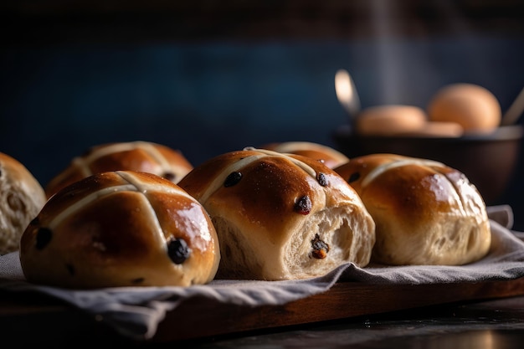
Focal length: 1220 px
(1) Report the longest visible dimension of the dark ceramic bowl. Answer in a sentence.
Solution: That's around 13.3 centimeters.
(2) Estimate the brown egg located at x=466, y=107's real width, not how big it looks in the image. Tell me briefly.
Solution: Maybe 3.8 centimeters.
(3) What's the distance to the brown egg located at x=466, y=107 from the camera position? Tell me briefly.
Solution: Looks like 93.9 centimeters.
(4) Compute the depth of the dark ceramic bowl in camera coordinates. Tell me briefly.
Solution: 86.7 centimeters from the camera.
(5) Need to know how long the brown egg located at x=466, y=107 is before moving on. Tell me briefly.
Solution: About 5.6 centimeters, I think.
